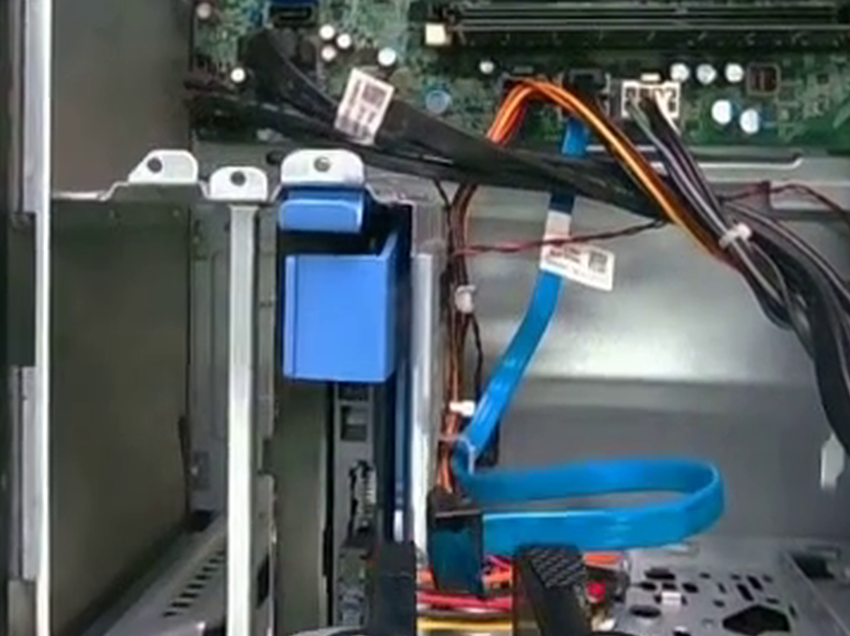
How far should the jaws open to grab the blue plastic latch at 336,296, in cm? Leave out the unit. 2.3
